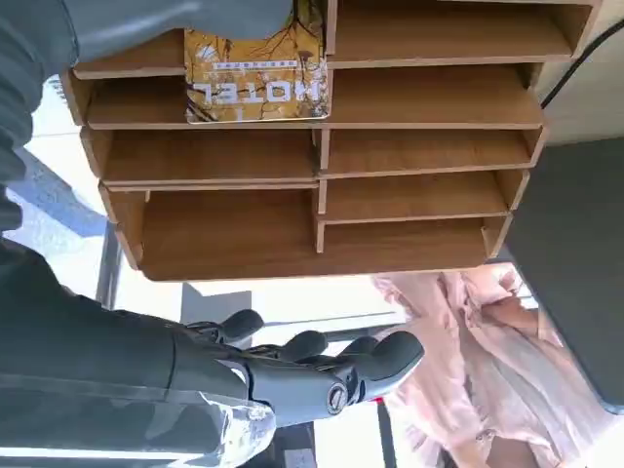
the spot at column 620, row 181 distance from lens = 30.5 cm.
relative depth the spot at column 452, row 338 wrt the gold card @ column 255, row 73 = 70.9 cm.
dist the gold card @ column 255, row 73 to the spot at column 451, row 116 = 8.9 cm.
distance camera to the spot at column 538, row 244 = 25.8 cm.
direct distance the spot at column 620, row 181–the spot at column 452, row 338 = 62.2 cm.
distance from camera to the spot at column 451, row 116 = 19.0 cm.
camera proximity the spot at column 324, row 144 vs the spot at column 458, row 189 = The spot at column 324, row 144.
